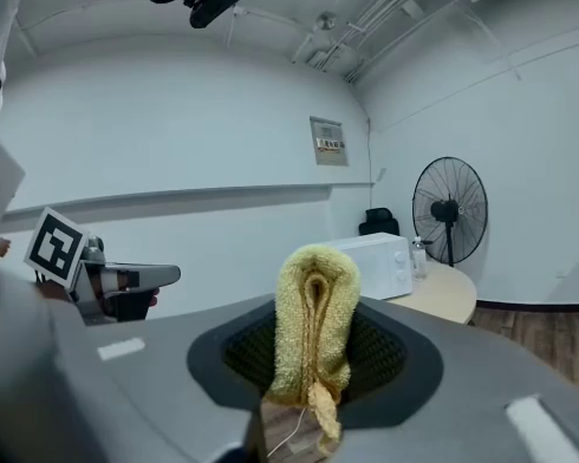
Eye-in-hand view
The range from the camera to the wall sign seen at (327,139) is 1.8 meters.
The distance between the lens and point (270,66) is 1.5 meters.
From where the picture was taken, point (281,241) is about 1.7 meters away.
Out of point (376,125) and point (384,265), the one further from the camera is point (376,125).
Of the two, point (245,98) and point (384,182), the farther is point (384,182).
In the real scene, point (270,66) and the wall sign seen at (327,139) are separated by 1.1 meters, point to point.
